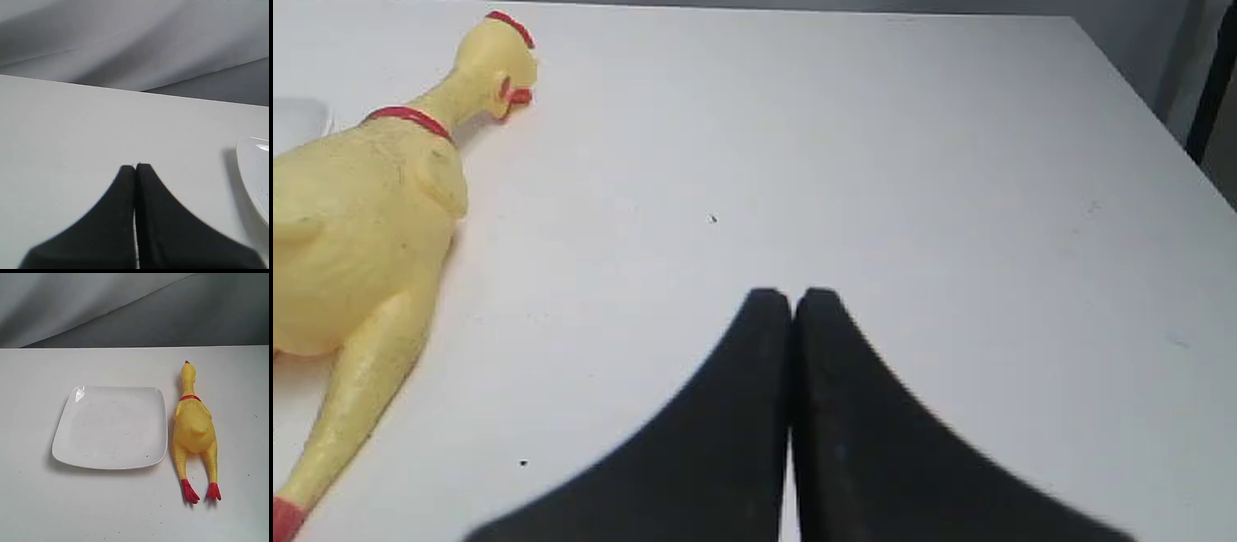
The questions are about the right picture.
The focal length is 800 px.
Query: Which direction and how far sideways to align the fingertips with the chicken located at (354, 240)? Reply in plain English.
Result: The arm's lateral step to align the jaws with the chicken located at (354, 240) is 16.7 cm left.
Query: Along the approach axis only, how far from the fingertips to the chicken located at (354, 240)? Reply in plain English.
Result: To be level with the chicken located at (354, 240), the gripper must still advance 18.7 cm.
